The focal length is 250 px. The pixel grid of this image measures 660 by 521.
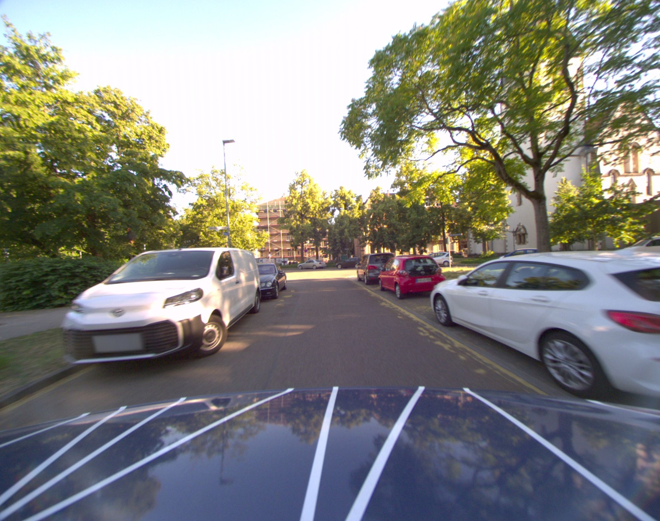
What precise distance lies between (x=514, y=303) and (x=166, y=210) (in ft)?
59.0

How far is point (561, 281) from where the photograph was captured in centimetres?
280

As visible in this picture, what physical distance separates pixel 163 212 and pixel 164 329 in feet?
45.9

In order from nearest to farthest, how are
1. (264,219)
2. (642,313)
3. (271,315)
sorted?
(642,313) < (271,315) < (264,219)

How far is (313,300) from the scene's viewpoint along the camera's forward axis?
10092 mm

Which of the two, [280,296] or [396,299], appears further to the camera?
[280,296]

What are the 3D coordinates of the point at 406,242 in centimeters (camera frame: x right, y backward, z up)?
(1000, -3286, 231)

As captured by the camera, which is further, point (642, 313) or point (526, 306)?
point (526, 306)

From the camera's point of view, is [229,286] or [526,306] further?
[229,286]

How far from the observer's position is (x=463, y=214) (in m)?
29.9

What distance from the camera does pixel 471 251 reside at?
135ft

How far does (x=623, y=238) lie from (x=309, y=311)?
20.2 meters

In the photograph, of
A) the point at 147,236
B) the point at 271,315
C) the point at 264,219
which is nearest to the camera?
the point at 271,315

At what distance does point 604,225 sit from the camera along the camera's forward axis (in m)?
14.4

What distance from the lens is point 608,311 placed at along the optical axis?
2.31 meters

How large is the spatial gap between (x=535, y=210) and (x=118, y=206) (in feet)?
61.4

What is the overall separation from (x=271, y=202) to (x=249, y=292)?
206 ft

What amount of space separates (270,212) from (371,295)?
193ft

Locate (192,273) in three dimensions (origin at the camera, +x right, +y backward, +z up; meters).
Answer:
(-3.02, -5.66, -0.29)

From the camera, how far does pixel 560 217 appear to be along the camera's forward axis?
1609 cm

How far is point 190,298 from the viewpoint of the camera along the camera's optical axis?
390 cm

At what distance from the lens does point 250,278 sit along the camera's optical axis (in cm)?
700

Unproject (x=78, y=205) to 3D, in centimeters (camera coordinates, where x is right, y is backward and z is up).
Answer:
(-1196, -1238, 261)
